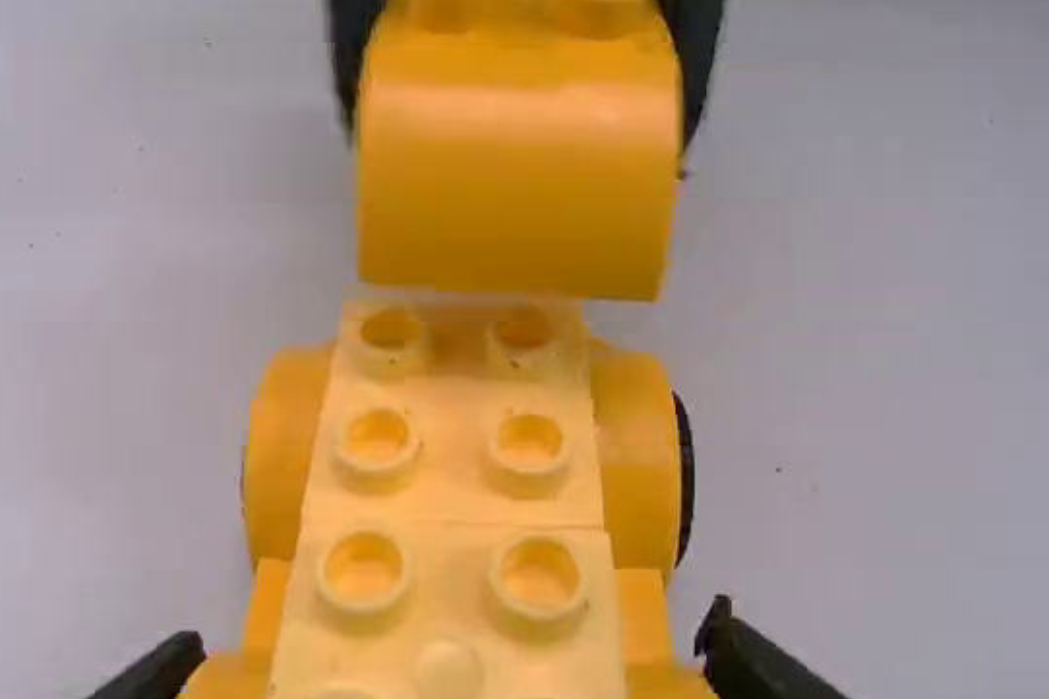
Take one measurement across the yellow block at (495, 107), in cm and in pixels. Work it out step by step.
Real size ~ 3.2 cm
Opposite edges: (359, 101), (680, 116)
Apparent size = sqrt((680 - 359)**2 + (116 - 101)**2) = 321 px
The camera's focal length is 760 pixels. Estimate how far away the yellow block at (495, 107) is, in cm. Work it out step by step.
Distance = focal length * real size / apparent size = 760 * 3.2 / 321 = 7.6 cm
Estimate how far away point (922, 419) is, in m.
0.137
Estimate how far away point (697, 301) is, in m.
0.160
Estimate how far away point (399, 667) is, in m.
0.066
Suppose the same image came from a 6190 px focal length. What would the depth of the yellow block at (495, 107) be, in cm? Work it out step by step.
Distance = focal length * real size / apparent size = 6190 * 3.2 / 321 = 61.7 cm
